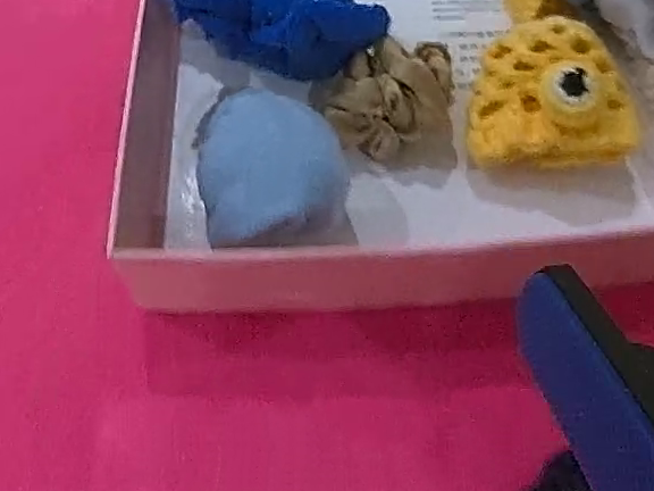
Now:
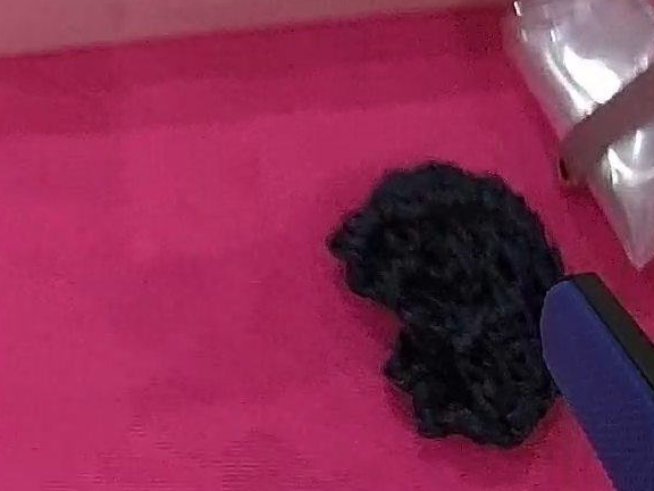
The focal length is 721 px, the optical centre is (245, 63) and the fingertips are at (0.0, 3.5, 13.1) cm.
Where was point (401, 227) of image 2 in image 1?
out of view
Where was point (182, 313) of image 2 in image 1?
out of view
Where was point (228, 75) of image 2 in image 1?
[422, 350]
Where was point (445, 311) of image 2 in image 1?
out of view
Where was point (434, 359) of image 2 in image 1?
out of view
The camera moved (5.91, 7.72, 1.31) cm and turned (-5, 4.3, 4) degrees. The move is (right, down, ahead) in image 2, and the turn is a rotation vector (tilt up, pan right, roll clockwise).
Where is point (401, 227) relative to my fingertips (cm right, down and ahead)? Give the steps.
Same point in image 1: out of view, so can't triangulate
Depth by eye ≈ 20.1 cm
Right of the camera ≈ 4.5 cm
Down from the camera ≈ 4.7 cm
Offset = (right, down, depth) - fingertips = (4.5, 4.7, 20.1) - (0.0, 3.5, 13.1) = (4.5, 1.2, 7.0) cm
Between the fingers? no
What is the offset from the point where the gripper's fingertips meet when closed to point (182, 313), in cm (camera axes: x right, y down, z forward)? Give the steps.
Same point in image 1: out of view, so can't triangulate
Depth by eye ≈ 20.6 cm
Right of the camera ≈ -1.9 cm
Down from the camera ≈ 7.4 cm
Offset = (right, down, depth) - fingertips = (-1.9, 7.4, 20.6) - (0.0, 3.5, 13.1) = (-1.9, 3.9, 7.5) cm
Between the fingers? no
